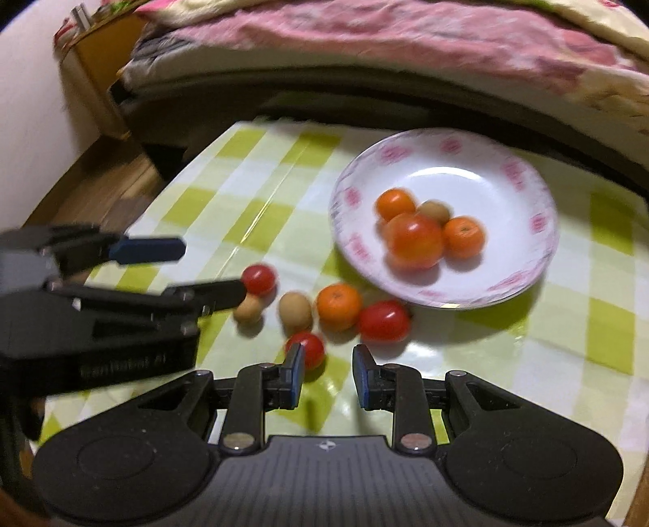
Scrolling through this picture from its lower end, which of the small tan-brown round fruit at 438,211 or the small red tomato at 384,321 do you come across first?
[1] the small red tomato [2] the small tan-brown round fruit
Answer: [1]
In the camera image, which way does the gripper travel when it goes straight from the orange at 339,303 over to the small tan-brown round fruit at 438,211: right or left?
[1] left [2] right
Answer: [2]
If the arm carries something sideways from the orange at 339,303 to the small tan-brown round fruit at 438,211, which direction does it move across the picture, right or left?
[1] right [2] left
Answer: [1]
